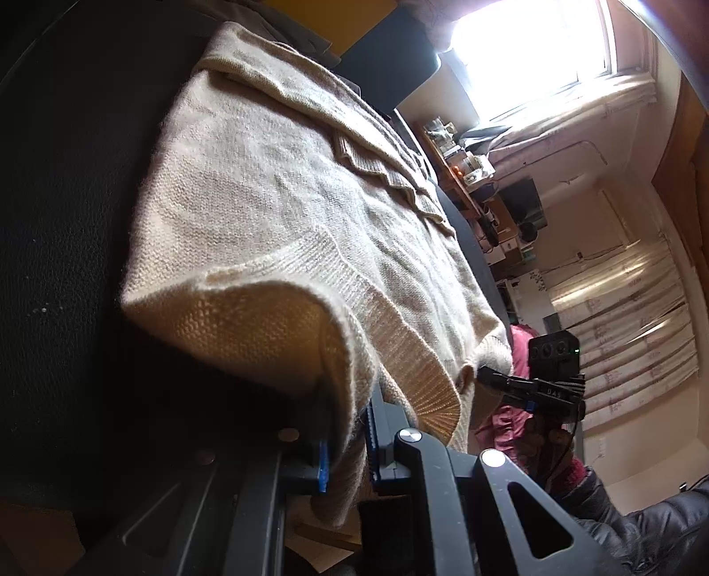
For the spot at pixel [426, 202] versus the spot at pixel [167, 191], closer to the camera is the spot at pixel [167, 191].
For the spot at pixel [500, 272] versus the spot at pixel [503, 442], closer to the camera is the spot at pixel [503, 442].
For the spot at pixel [505, 203] versus the spot at pixel [391, 461], closer to the camera is the spot at pixel [391, 461].
As far as I can tell, the spot at pixel [499, 425] is 1.057 meters from the camera.
distance from the spot at pixel [391, 461] to the spot at pixel [167, 191] is roughly 0.128 meters
